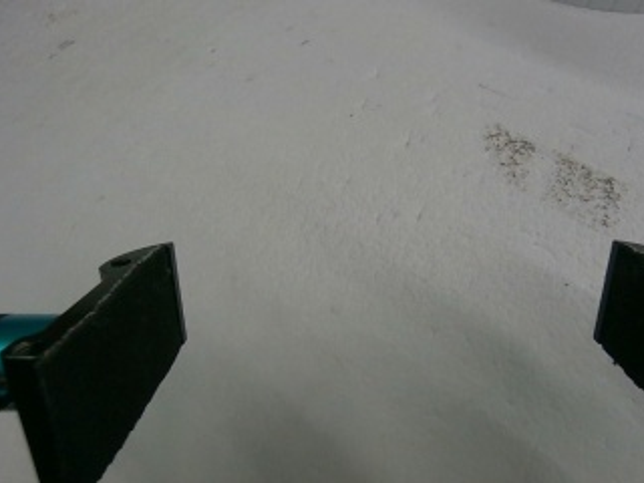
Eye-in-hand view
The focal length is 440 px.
Input: Distance from camera: which is greater, point (365, 391) or the faint speckled stain at pixel (560, 176)? Answer in a sentence.
Output: In terms of distance to the camera, between point (365, 391) and the faint speckled stain at pixel (560, 176) the larger belongs to the faint speckled stain at pixel (560, 176).
Input: Which one's nearer, point (401, 111) or point (496, 415)? Answer in a sentence.
Output: In this photo, of point (401, 111) and point (496, 415), the one closer to the camera is point (496, 415).
Input: Need depth of point (584, 49) from the camera. A rough figure will do. Answer in a sentence.
Output: Point (584, 49) is at a depth of 18 centimetres.
Input: Please tell me the depth of point (405, 399) as seen from the camera. A rough figure will do. Answer in a sentence.
Output: From where the picture was taken, point (405, 399) is about 12 centimetres away.
